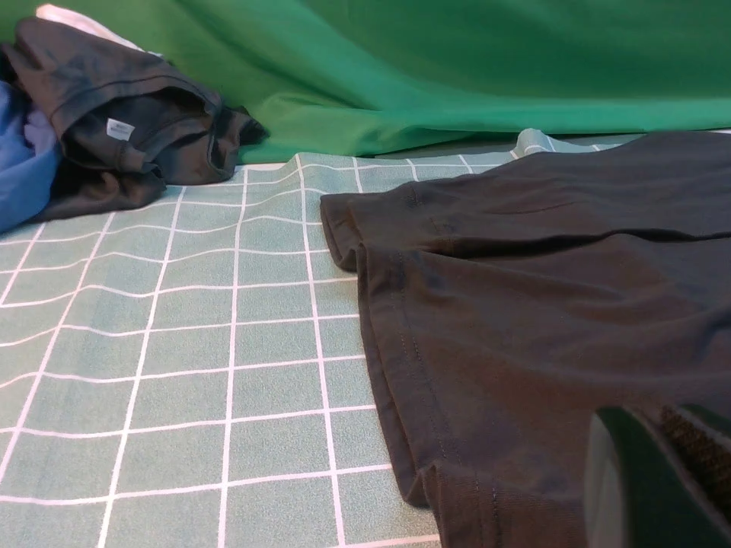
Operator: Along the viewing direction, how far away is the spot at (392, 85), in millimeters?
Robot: about 603 mm
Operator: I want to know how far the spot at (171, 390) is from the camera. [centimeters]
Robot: about 35.5 cm
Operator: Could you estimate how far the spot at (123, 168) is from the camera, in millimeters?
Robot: about 504 mm
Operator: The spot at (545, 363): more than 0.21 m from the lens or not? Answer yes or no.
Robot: yes
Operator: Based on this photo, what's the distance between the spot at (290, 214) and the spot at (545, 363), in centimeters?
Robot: about 23.1 cm
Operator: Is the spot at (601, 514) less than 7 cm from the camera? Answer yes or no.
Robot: no
